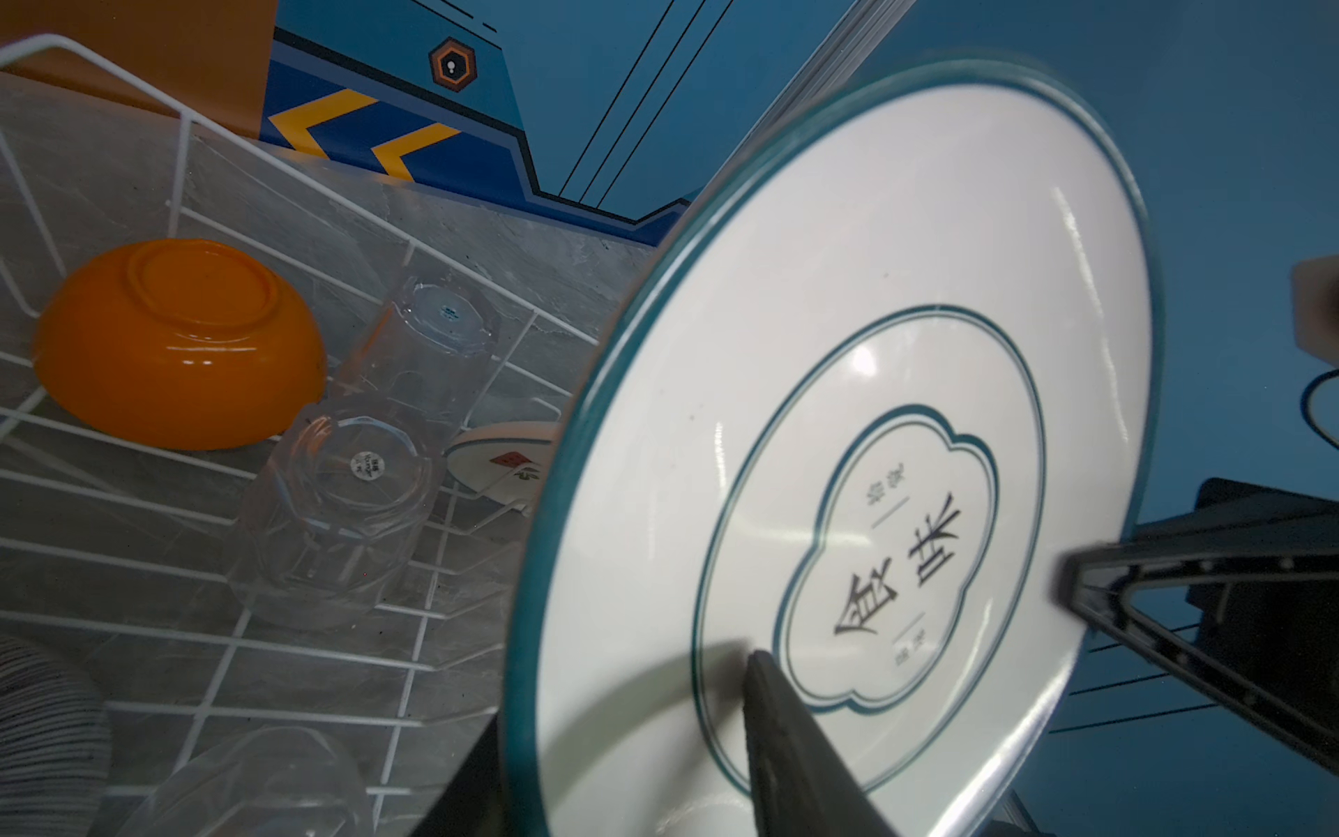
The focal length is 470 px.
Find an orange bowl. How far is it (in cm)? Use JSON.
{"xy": [178, 350], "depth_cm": 21.7}
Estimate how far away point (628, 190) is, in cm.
70.5
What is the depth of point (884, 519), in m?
0.107
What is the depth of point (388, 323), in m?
0.267
